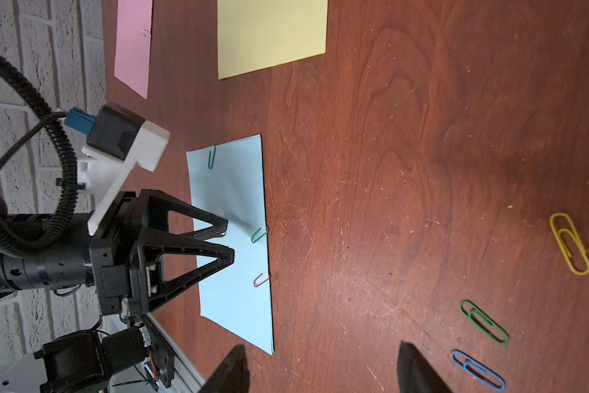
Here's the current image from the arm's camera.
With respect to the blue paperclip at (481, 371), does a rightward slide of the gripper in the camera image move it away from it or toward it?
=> toward it
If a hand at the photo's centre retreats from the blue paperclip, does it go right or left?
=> left
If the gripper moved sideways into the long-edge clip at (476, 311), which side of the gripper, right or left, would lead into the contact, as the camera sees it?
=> right
